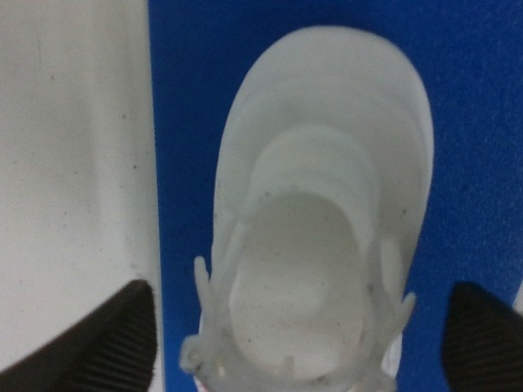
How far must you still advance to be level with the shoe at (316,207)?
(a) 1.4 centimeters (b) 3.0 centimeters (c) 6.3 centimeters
(a)

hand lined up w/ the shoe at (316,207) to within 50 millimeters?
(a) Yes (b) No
(a)

